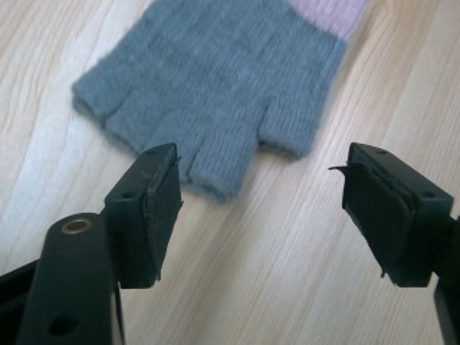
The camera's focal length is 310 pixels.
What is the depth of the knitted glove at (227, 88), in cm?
16.2
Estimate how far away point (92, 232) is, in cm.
7.2
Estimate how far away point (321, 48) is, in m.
0.159
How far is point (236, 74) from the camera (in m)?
0.157
